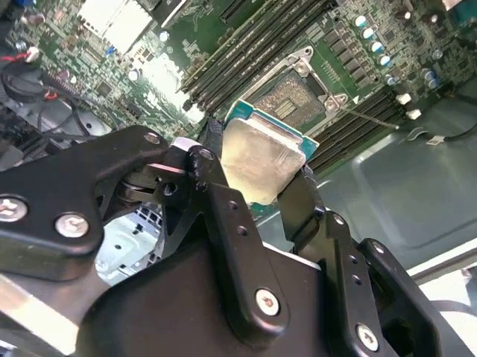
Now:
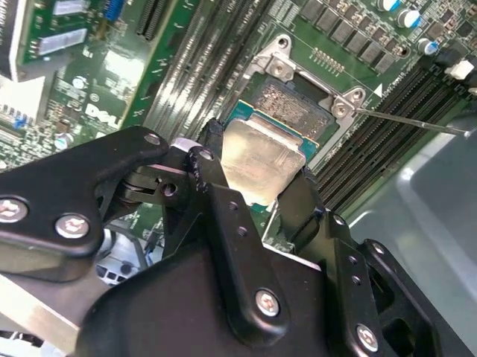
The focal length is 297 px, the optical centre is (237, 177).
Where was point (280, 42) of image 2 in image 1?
[306, 51]
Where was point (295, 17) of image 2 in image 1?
[320, 38]
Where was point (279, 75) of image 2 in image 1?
[300, 71]
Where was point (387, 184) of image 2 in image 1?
[345, 164]
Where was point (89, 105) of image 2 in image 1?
[163, 54]
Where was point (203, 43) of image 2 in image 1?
[259, 37]
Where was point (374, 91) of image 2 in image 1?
[353, 99]
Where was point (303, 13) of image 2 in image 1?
[325, 37]
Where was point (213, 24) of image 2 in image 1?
[270, 27]
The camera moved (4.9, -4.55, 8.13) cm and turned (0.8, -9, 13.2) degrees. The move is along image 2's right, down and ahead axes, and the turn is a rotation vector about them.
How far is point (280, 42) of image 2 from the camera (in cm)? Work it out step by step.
Match in image 1: (306, 51)
Lens distortion: small
Corrected for the turn = (306, 51) rotated by (-0.8, 9, -13.2) degrees = (324, 32)
Disparity in x = 324 - 280 = 44 px
Pixels from centre = 324 - 237 = 87 px
Depth = (focal length * move right - pixels from centre * move ahead) / disparity = (297 * 4.9 - 87 * 8.13) / 44 = (1455.3 - 707.31) / 44 = 747.99 / 44 = 17.0 cm
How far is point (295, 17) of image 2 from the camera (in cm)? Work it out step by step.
Match in image 1: (320, 38)
Lens distortion: small
Corrected for the turn = (320, 38) rotated by (-0.8, 9, -13.2) degrees = (336, 15)
Disparity in x = 336 - 295 = 41 px
Pixels from centre = 336 - 237 = 99 px
Depth = (focal length * move right - pixels from centre * move ahead) / disparity = (297 * 4.9 - 99 * 8.13) / 41 = (1455.3 - 804.87) / 41 = 650.43 / 41 = 15.9 cm
